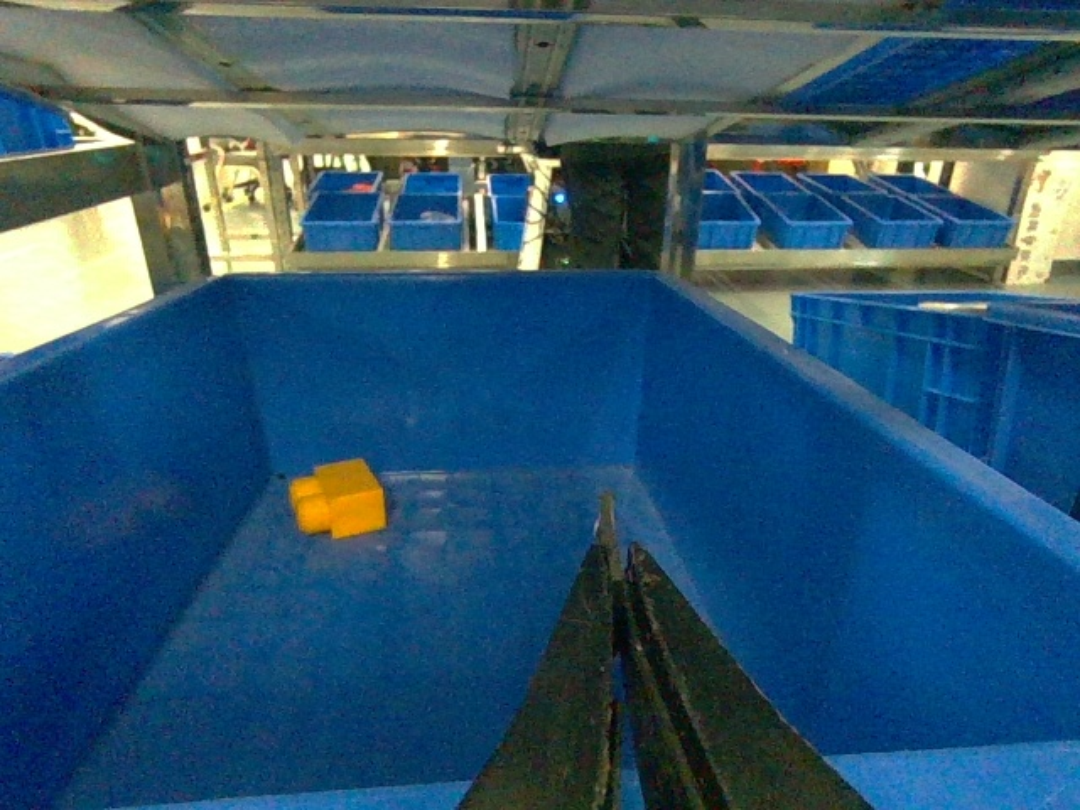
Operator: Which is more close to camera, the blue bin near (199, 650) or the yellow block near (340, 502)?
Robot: The blue bin.
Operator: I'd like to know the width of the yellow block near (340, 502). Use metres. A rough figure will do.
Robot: 0.06 m.
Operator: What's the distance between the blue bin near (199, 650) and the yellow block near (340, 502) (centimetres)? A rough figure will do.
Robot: 13 cm.
